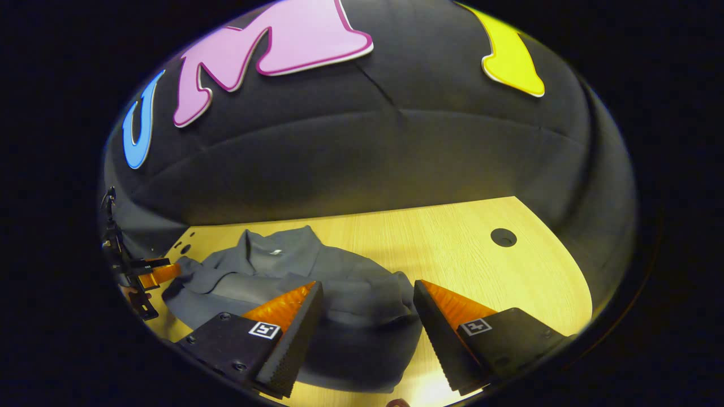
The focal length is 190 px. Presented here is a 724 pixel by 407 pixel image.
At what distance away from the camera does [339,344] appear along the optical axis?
5.82 inches

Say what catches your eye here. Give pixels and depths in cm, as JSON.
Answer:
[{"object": "garment", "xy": [283, 265], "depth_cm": 28.2}]

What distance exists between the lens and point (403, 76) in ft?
0.552

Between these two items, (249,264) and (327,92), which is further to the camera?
(249,264)

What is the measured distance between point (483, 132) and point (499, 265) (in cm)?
24.3

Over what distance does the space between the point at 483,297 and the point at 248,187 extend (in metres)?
0.448

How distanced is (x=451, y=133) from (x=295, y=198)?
1.006 feet

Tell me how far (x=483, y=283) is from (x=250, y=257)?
414 millimetres

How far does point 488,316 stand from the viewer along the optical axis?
0.215 ft

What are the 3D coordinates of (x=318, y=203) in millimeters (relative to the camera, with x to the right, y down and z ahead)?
(-88, -12, 350)

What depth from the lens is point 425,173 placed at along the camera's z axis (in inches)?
11.67

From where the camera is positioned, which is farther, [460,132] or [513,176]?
[513,176]

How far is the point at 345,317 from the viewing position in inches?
6.97

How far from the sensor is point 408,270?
249 millimetres

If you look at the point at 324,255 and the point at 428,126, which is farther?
the point at 324,255

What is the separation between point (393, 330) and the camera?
16.0cm

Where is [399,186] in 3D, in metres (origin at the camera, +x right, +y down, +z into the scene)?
(0.065, -0.045, 0.319)

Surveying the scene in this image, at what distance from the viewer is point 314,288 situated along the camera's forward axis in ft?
0.431
